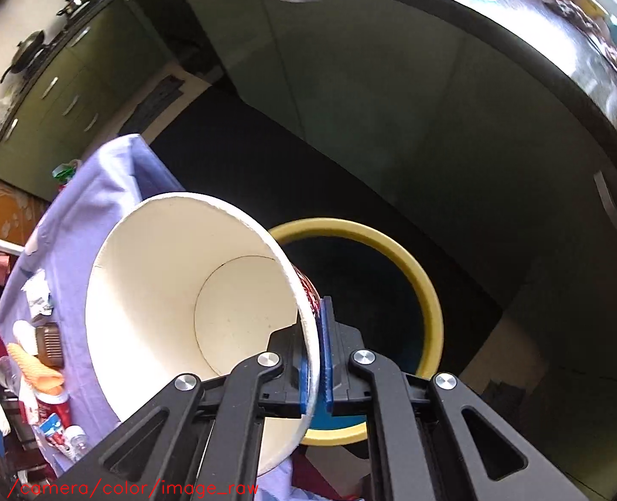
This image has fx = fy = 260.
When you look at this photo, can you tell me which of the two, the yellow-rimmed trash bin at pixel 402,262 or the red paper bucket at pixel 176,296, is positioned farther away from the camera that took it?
the yellow-rimmed trash bin

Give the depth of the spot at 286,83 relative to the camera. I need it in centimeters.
about 61.5 centimetres

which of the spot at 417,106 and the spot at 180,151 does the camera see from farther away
the spot at 180,151

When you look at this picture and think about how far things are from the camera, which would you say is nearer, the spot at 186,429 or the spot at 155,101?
the spot at 186,429

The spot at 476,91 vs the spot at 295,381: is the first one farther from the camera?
yes

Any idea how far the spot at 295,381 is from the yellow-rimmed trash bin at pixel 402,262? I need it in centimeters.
about 17.5 centimetres

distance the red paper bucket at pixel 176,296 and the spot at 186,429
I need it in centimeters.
about 12.6 centimetres

